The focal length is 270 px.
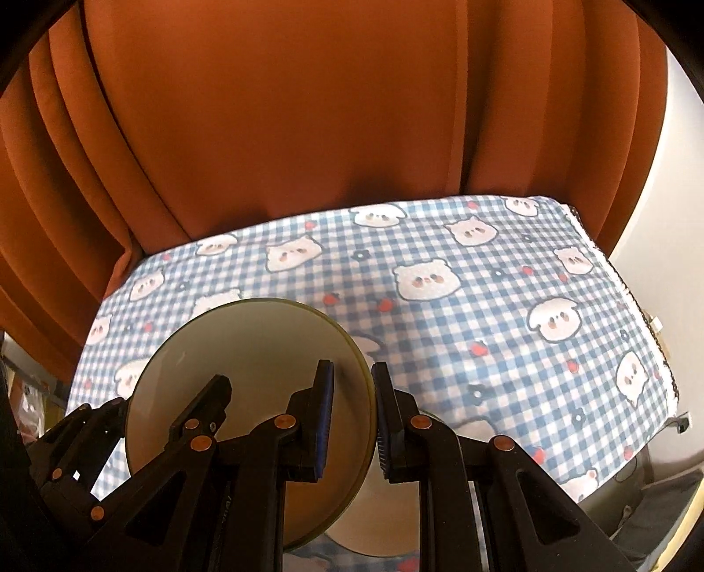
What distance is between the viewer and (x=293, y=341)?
13.2 cm

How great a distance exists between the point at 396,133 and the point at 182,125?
36.7 centimetres

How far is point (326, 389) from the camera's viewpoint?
3.69 inches

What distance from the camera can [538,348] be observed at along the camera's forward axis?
0.30 metres

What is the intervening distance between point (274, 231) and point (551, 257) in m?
0.54

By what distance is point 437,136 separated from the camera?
403mm

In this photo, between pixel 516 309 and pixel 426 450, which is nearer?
pixel 426 450

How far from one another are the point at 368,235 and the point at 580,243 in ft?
1.54

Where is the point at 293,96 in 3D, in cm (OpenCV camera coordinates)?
(-8.8, -31.9, 32.4)

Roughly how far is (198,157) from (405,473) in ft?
1.69

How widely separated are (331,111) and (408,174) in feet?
0.62

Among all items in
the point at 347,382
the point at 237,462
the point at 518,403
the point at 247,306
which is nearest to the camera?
the point at 237,462

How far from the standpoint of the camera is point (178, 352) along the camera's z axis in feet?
0.40

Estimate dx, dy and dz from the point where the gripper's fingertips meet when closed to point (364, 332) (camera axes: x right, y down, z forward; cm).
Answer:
(1.7, 0.2, 21.6)

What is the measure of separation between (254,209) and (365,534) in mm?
548

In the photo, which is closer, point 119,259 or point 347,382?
point 347,382

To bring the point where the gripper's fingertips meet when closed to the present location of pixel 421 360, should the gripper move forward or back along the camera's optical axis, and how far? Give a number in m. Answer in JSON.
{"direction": "forward", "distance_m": 0.184}

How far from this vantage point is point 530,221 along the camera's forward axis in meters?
0.47

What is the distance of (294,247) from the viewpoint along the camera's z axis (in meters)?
0.46

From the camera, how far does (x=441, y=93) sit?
33.4 centimetres

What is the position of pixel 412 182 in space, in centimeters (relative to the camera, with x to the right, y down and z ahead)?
(12.1, -23.4, 48.5)

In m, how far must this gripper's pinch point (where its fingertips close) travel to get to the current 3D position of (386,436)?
0.06

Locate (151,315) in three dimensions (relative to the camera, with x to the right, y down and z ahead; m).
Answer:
(-0.363, 0.024, 0.398)

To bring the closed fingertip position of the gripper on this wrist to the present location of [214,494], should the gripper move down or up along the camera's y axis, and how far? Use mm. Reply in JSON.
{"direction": "down", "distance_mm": 17}

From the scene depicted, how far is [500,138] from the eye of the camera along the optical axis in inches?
16.03

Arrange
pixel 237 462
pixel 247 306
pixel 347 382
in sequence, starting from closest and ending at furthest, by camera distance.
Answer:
pixel 237 462 < pixel 347 382 < pixel 247 306

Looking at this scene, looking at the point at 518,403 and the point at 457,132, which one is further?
the point at 457,132
